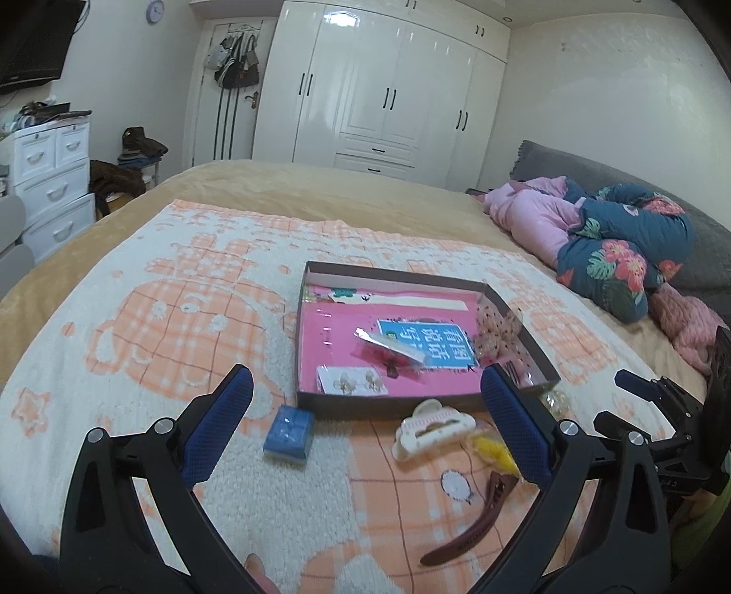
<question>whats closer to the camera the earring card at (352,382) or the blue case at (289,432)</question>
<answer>The blue case</answer>
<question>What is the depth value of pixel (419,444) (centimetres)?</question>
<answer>About 19.3 cm</answer>
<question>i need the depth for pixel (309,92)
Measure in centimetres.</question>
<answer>About 207.4 cm</answer>
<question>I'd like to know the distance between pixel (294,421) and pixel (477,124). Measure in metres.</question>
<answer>About 3.194 m</answer>
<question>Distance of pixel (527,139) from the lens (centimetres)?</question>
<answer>About 201.7 cm</answer>
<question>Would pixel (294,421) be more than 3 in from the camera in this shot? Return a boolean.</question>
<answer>True</answer>
